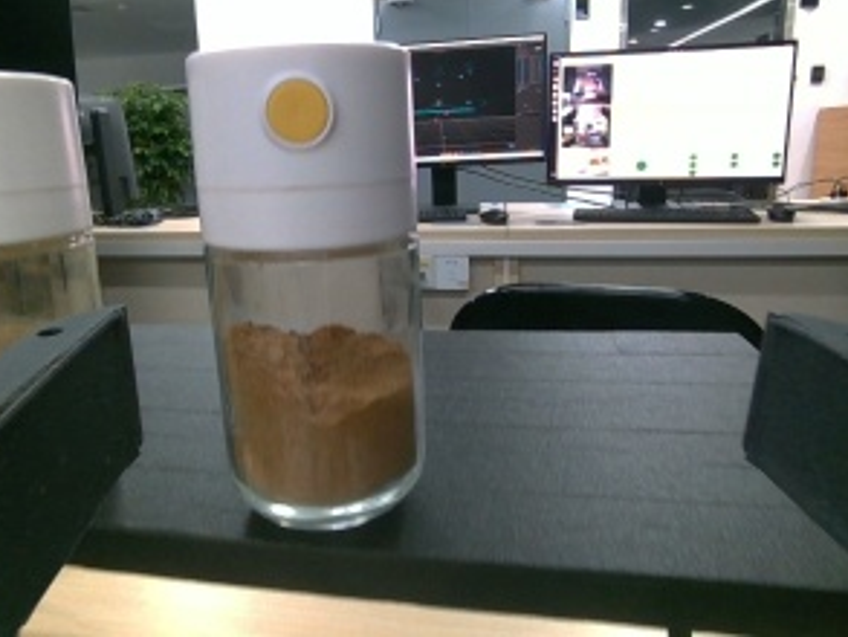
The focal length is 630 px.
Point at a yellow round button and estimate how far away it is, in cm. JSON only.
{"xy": [296, 105], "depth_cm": 14.1}
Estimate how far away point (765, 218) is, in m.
1.503
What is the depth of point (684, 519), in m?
0.174
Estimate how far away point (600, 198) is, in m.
1.912
